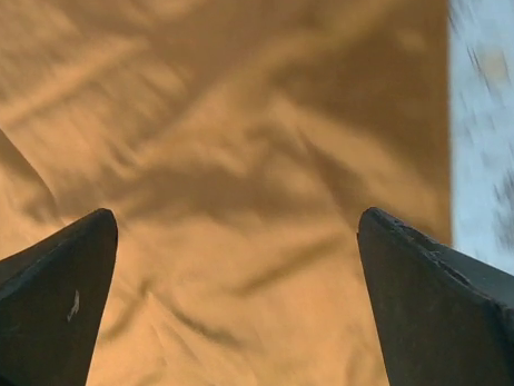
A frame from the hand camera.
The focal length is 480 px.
Relative to the gripper, the cloth at (157, 55) is on the left.
In the pointing direction, the distance still to close between the jaws and the cloth at (157, 55) is 13.7 cm.
